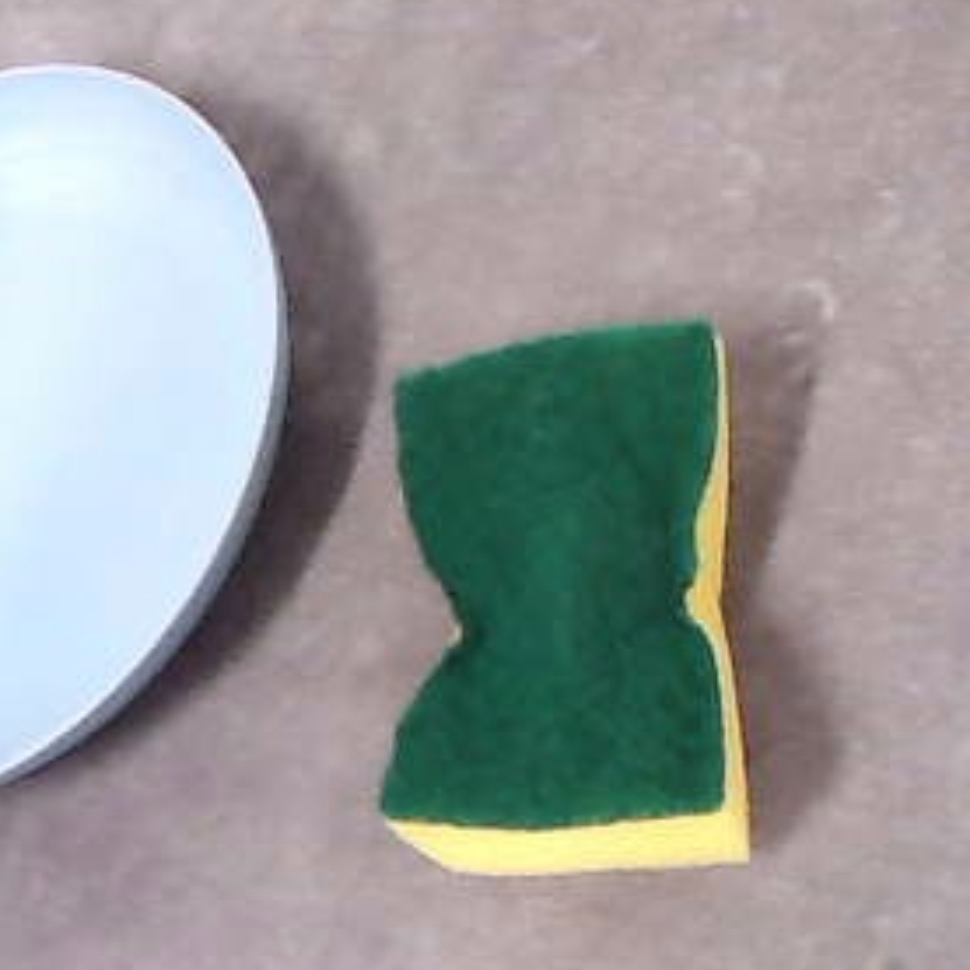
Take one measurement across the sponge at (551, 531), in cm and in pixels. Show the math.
Real size ~ 10.4 cm
Edges: (542, 340), (568, 868)
Size in the image = sqrt((568 - 542)**2 + (868 - 340)**2) = 529 px
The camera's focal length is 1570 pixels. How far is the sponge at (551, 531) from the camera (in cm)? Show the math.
Distance from the camera = focal length * real size / size in the image = 1570 * 10.4 / 529 = 30.9 cm
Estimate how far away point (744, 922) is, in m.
0.300
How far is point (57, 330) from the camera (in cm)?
41.5
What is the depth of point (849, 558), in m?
0.311
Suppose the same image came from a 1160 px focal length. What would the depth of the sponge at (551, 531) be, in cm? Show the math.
Distance from the camera = focal length * real size / size in the image = 1160 * 10.4 / 529 = 22.8 cm
